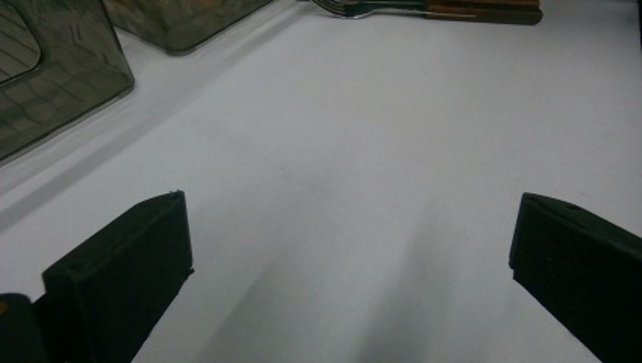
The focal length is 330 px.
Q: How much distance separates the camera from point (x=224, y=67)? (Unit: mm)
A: 202 mm
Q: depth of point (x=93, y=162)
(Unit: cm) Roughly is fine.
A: 15 cm
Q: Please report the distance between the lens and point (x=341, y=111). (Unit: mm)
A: 187 mm
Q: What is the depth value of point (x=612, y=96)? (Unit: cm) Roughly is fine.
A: 22 cm
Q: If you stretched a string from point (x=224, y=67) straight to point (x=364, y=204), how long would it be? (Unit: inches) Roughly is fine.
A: 5 in
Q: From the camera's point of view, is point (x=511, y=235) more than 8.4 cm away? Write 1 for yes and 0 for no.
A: 1
